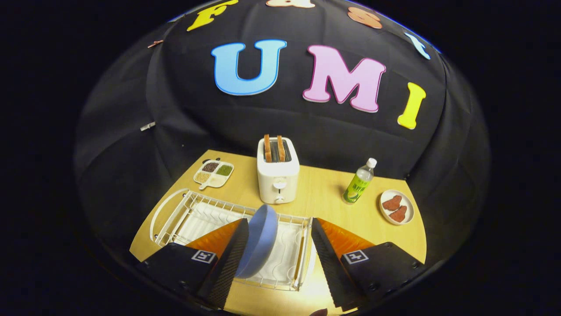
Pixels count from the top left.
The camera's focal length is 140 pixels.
Which of these two is further from the camera: pixel [262, 173], the white four-compartment dish at [213, 174]?
Answer:
The white four-compartment dish at [213, 174]
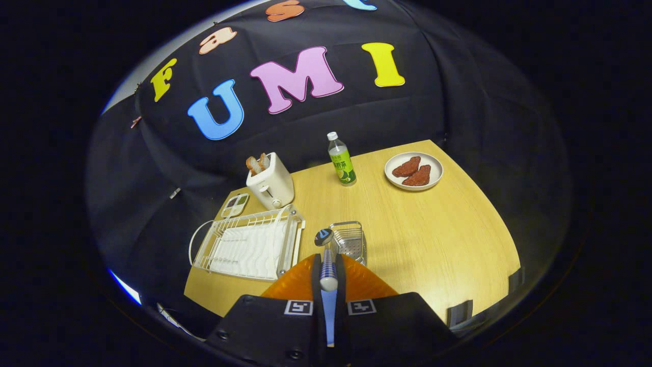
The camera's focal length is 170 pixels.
Which of these two is further from the camera: the desk at [433, 234], the rack at [249, 244]?
Answer:
The rack
